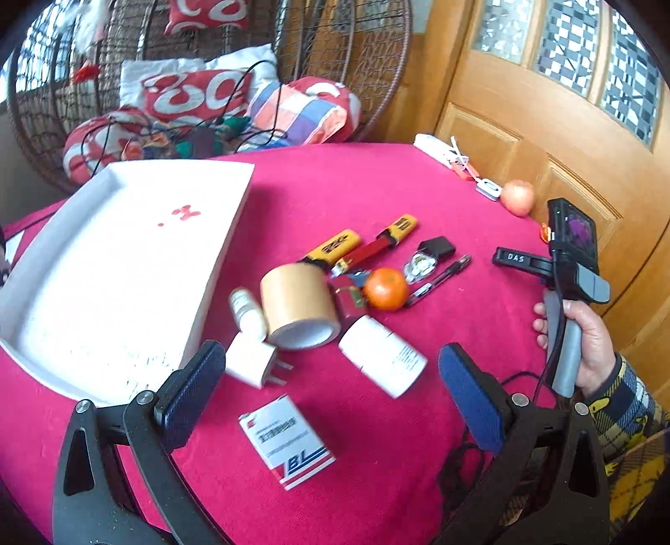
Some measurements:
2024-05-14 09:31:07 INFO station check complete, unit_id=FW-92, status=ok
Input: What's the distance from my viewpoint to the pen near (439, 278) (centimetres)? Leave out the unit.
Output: 26.9
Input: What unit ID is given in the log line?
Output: The unit ID in the log line is FW-92.
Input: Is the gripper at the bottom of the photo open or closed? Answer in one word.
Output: Open
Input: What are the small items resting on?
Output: They are resting on a table covered with a bright pink cloth.
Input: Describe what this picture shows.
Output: A gripper is held over a pink-covered surface with a white tray, a roll of tape, an orange fruit, a white bottle and other small items, while a person's hand holds a device on the right.
